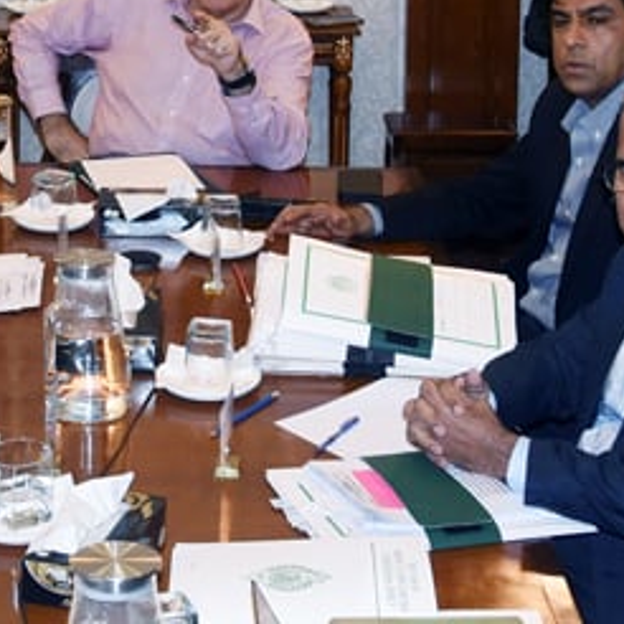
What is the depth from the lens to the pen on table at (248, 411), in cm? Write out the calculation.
Opposite edges: (214, 435), (279, 390)
Real size across the line of sight: about 11.9 cm
Size in the image = sqrt((279 - 214)^2 + (435 - 390)^2) = 79 px
Focal length: about 1890 px
Depth = focal length * real size / size in the image = 1890 * 11.9 / 79 = 284.7 cm
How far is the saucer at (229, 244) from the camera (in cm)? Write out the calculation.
Opposite edges: (172, 237), (264, 245)
Real size across the line of sight: about 17.6 cm
Size in the image = sqrt((264 - 172)^2 + (245 - 237)^2) = 92 px
Depth = focal length * real size / size in the image = 1890 * 17.6 / 92 = 361.6 cm
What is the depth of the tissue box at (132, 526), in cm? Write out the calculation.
Opposite edges: (18, 593), (167, 506)
Real size across the line of sight: about 21.4 cm
Size in the image = sqrt((167 - 18)^2 + (593 - 506)^2) = 173 px
Depth = focal length * real size / size in the image = 1890 * 21.4 / 173 = 233.8 cm
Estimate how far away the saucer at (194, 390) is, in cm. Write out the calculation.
Opposite edges: (154, 372), (261, 379)
Real size across the line of sight: about 16.6 cm
Size in the image = sqrt((261 - 154)^2 + (379 - 372)^2) = 107 px
Depth = focal length * real size / size in the image = 1890 * 16.6 / 107 = 293.2 cm
